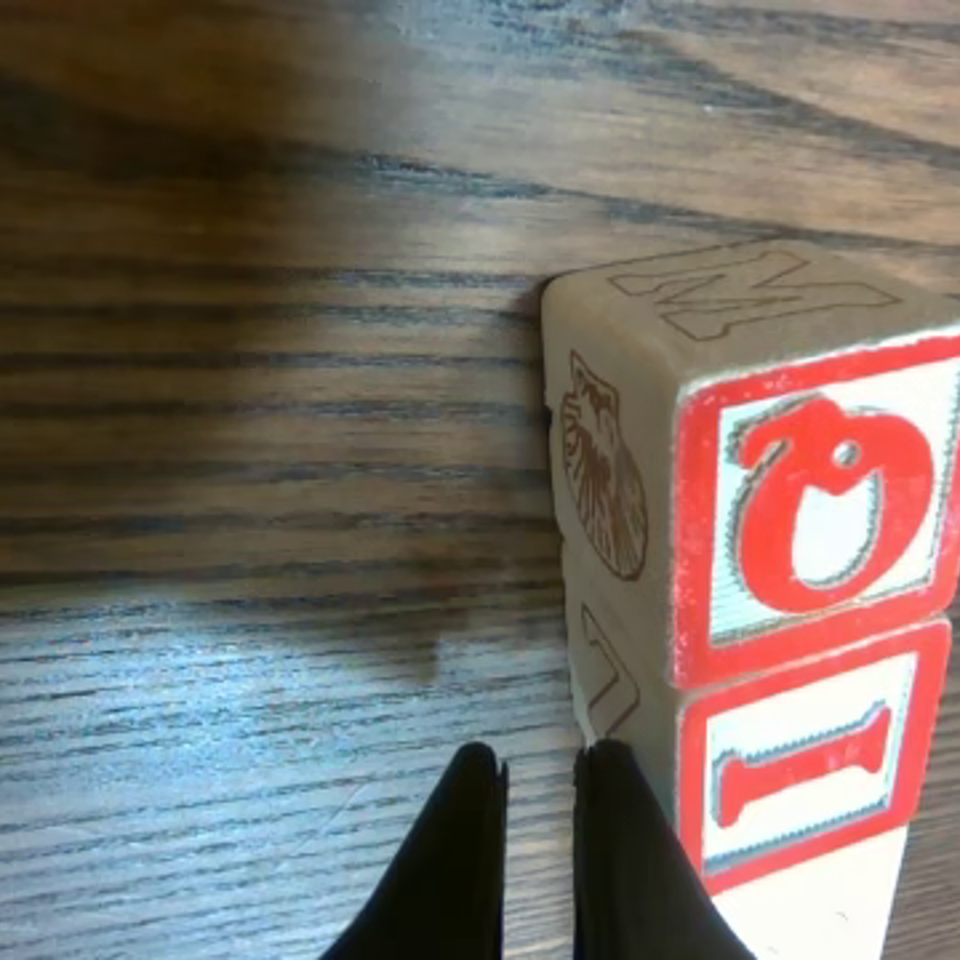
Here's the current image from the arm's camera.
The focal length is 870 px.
To line the gripper up with the pale block at x=772, y=388, it needs to move 2 centimetres right.
Aligning the TCP with the red-bordered block at x=830, y=449 requires a shift to the right.
